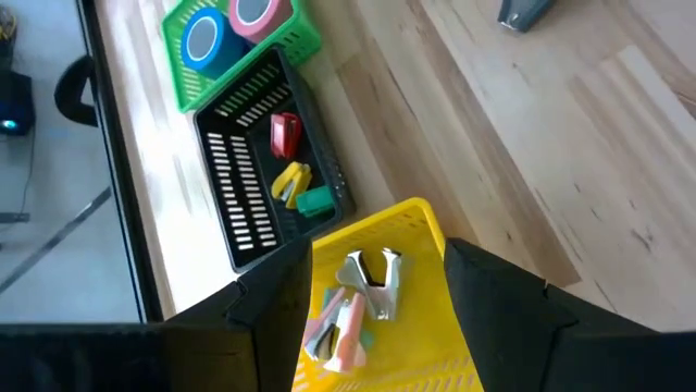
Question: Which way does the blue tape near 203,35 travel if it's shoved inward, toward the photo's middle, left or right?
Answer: Right

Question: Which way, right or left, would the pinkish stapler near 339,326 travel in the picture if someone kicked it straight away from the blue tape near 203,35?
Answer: Right

